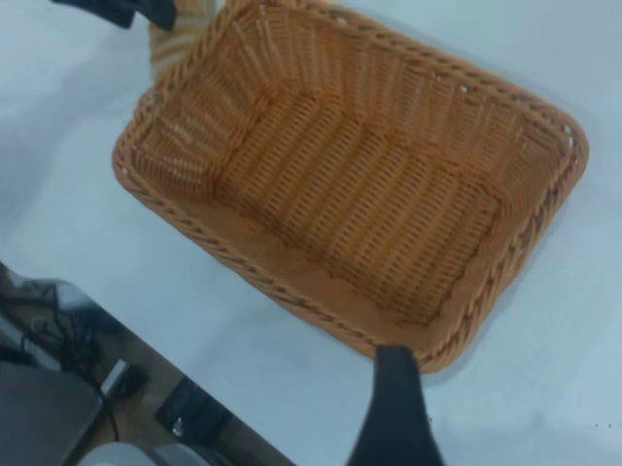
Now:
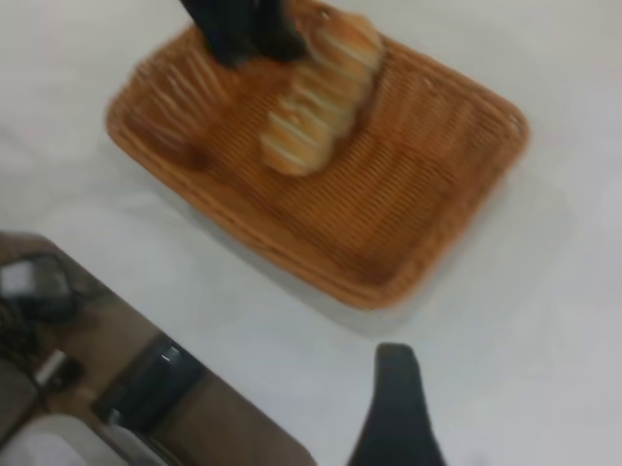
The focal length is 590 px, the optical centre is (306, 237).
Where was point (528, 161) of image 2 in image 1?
[591, 167]
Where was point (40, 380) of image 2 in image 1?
[105, 390]
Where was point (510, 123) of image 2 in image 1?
[565, 138]
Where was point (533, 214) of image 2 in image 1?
[600, 230]
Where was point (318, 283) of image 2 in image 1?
[348, 340]
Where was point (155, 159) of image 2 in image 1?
[165, 206]
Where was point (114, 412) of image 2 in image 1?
[178, 420]
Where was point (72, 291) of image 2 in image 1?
hidden
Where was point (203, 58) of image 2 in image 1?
[214, 84]
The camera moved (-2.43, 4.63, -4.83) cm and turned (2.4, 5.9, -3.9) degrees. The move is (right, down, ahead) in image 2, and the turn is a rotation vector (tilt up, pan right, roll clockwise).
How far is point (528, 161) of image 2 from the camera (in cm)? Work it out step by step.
Match in image 1: (591, 167)
Lens distortion: small
Corrected for the turn = (591, 167) rotated by (-2.4, -5.9, 3.9) degrees = (522, 211)
Shift in y = 211 - 161 = 50 px
Pixels from centre = 211 - 237 = -26 px
Depth = (focal length * move down - pixels from centre * move ahead) / shift = (590 * 4.63 - (-26) * (-4.83)) / 50 = (2731.7 - 125.58) / 50 = 2606.12 / 50 = 52.1 cm
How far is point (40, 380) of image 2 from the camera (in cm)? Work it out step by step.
Match in image 1: (105, 390)
Lens distortion: small
Corrected for the turn = (105, 390) rotated by (-2.4, -5.9, 3.9) degrees = (20, 407)
Shift in y = 407 - 380 = 27 px
Pixels from centre = 407 - 237 = 170 px
Depth = (focal length * move down - pixels from centre * move ahead) / shift = (590 * 4.63 - 170 * (-4.83)) / 27 = (2731.7 - (-821.1)) / 27 = 3552.8 / 27 = 131.6 cm
